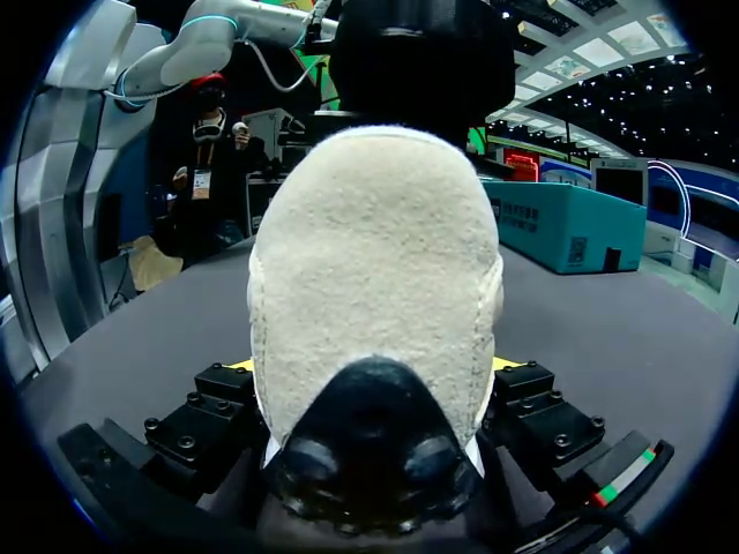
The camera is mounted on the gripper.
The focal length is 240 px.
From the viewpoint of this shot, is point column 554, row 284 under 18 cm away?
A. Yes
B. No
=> B. No
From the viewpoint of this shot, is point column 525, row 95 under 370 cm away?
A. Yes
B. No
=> B. No
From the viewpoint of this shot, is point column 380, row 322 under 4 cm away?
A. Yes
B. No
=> B. No
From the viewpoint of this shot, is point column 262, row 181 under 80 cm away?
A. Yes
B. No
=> B. No
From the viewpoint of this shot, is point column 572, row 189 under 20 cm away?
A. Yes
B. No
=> B. No
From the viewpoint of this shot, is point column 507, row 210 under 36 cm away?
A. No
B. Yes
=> A. No
